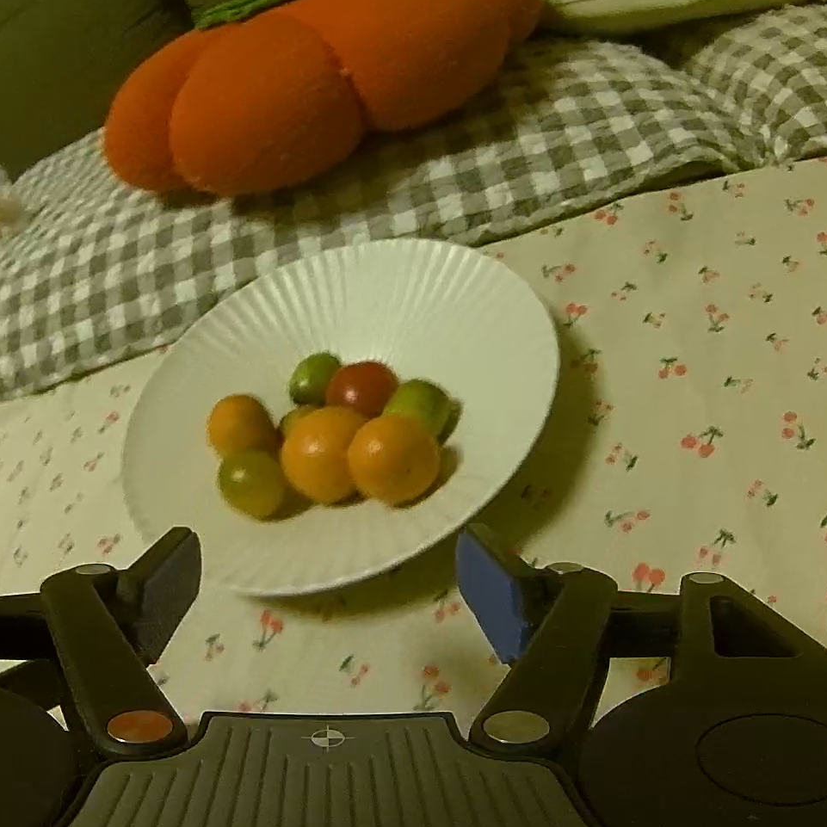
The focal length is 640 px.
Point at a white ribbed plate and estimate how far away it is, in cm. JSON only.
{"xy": [414, 288], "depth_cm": 33.3}
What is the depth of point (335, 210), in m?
0.407
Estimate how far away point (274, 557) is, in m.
0.249
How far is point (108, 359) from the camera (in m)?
0.453
